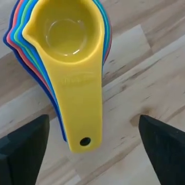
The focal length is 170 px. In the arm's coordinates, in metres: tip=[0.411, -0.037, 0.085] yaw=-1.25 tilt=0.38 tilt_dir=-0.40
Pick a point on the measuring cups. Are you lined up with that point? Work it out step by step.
Measuring cups: pixel (62, 36)
Spot straight below the gripper: (86, 115)
Offset right in the image ≈ -0.018 m
Offset up in the image ≈ 0.063 m
Image right, in the arm's axes = (cos(yaw), sin(yaw)) = (cos(-1.25), sin(-1.25)) = (0.315, -0.949)
Image up, in the arm's axes = (-sin(yaw), cos(yaw)) = (0.949, 0.315)
Move = offset right × image right + offset up × image up = -0.018 × (0.315, -0.949) + 0.063 × (0.949, 0.315) = (0.054, 0.037) m
Target = tip + move = (0.411, -0.037) + (0.054, 0.037) = (0.465, 0.000) m
Length of the move = √(0.054² + 0.037²) = 0.065 m
Lined up (within 0.02 m)? 0.065 ≥ 0.02, so no
